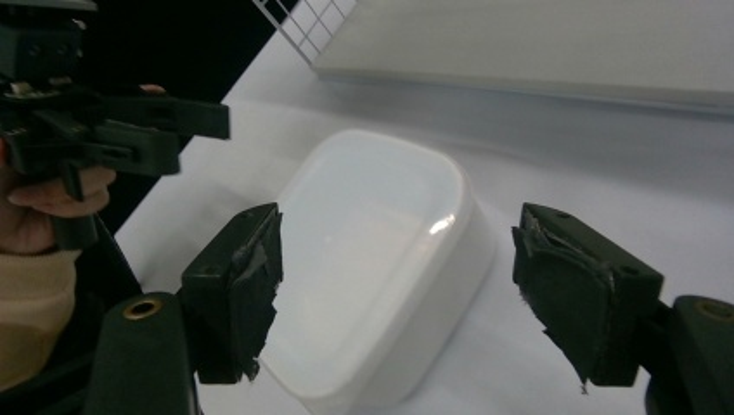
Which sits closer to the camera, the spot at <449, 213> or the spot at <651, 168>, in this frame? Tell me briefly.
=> The spot at <449, 213>, by the look of it.
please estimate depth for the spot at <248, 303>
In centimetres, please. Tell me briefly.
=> Around 7.6 centimeters.
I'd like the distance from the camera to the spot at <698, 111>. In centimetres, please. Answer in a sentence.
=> It's 18.2 centimeters away.
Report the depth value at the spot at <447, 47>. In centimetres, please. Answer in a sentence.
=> I'd say 28.7 centimeters.
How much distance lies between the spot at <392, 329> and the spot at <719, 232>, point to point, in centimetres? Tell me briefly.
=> About 14.2 centimeters apart.
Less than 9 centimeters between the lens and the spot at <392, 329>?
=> no
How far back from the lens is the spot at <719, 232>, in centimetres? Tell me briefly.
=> Around 15.6 centimeters.
